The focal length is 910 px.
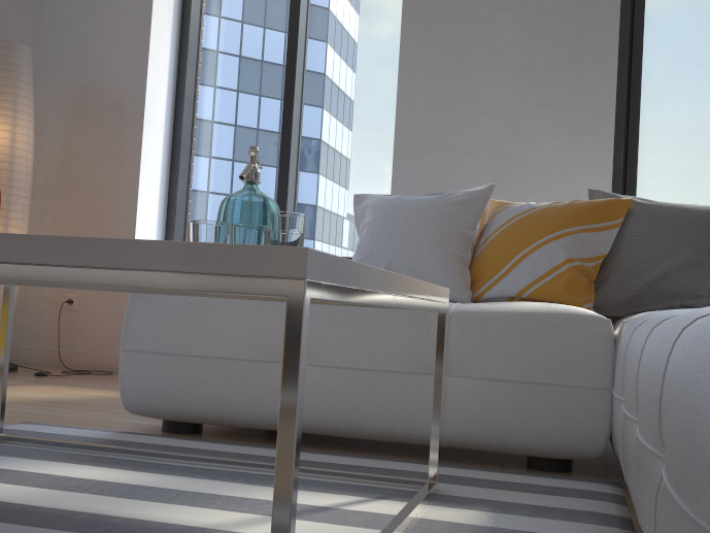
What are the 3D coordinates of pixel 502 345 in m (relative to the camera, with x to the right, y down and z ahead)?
(0.37, 0.20, 2.32)

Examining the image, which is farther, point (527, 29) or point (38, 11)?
point (38, 11)

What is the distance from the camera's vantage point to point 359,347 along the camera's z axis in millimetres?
2406

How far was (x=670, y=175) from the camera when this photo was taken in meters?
4.46

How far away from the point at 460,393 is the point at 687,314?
3.92ft

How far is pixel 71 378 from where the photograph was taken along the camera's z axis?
13.5 feet

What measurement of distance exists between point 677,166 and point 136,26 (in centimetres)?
280

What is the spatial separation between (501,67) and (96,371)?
8.10 feet

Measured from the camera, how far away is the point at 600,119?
13.5 feet

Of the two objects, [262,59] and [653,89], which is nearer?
[653,89]

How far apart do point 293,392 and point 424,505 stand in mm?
944

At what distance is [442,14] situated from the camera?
4.30 m

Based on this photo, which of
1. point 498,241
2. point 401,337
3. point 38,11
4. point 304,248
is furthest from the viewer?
point 38,11

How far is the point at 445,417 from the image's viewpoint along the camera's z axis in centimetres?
235

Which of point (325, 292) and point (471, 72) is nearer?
point (325, 292)

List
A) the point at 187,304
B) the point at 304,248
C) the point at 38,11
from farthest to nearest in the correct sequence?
1. the point at 38,11
2. the point at 187,304
3. the point at 304,248

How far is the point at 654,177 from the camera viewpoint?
448cm

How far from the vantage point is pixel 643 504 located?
3.95ft

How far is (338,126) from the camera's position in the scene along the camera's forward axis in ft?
16.0

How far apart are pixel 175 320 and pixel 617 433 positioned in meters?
1.23

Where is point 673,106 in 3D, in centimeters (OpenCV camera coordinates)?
(156, -78, 448)

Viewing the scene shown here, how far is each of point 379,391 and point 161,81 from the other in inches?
116

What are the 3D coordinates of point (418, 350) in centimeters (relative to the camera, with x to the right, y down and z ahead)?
(17, 22, 237)
